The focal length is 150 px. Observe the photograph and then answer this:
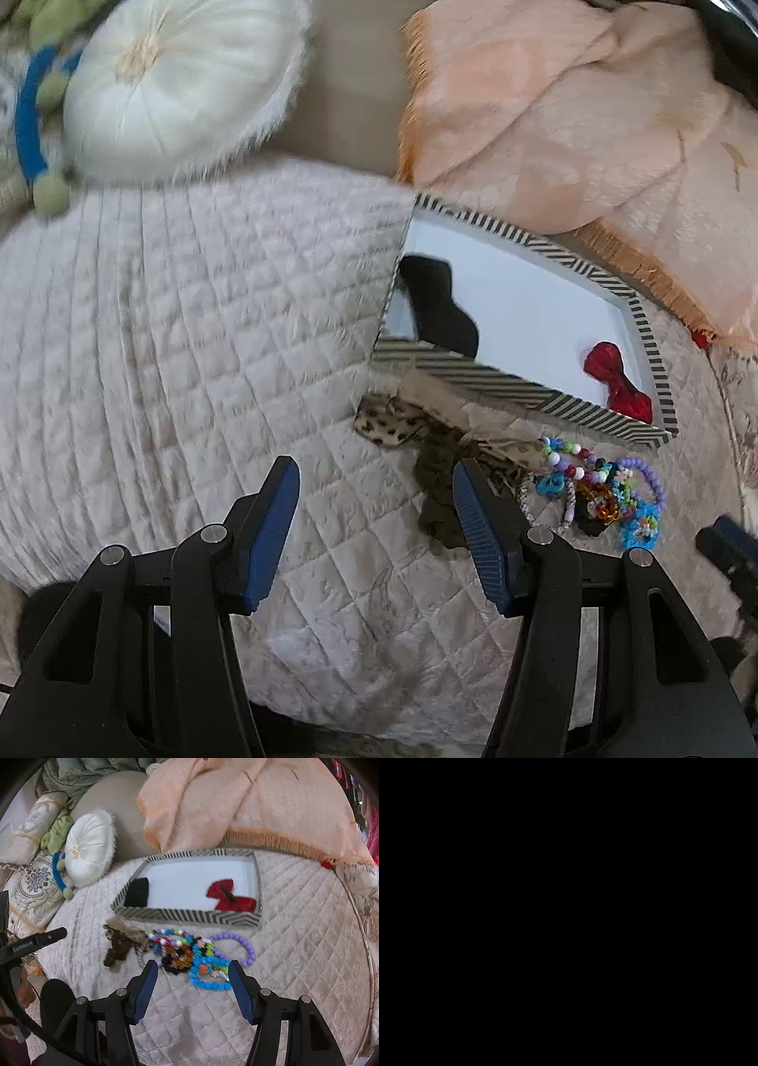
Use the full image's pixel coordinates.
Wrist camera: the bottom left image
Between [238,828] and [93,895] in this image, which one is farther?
[93,895]

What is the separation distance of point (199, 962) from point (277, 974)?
0.119 m

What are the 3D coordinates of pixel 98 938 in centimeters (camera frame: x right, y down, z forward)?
(-22.9, 3.0, 31.0)

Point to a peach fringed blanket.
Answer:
(249, 805)

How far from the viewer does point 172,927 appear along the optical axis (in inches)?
10.99

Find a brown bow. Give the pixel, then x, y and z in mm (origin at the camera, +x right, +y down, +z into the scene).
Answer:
[117, 947], at (-142, 42, 257)

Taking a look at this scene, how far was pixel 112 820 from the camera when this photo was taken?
0.437 meters

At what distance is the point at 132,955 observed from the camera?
0.847ft

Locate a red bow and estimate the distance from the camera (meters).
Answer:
(231, 898), 0.262 meters

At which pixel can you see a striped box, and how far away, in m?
(189, 916), 0.258 m

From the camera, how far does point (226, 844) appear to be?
417mm

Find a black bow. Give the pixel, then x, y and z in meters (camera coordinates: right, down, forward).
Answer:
(137, 895), at (-0.124, -0.072, 0.322)

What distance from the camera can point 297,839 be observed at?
0.307 metres

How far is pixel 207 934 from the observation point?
25.2 cm

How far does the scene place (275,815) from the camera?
0.280 meters

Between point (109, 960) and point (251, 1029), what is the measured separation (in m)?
0.259

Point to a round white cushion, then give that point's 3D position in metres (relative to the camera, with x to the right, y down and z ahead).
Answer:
[88,849], at (-0.428, -0.322, 0.439)

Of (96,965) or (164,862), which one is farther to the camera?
(164,862)

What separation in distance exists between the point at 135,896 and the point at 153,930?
0.118 meters

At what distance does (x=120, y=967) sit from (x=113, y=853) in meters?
0.478

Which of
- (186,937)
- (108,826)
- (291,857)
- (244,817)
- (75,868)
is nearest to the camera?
(186,937)

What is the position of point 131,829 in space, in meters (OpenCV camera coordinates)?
(-0.259, -0.422, 0.501)

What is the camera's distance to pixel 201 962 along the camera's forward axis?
0.624 ft
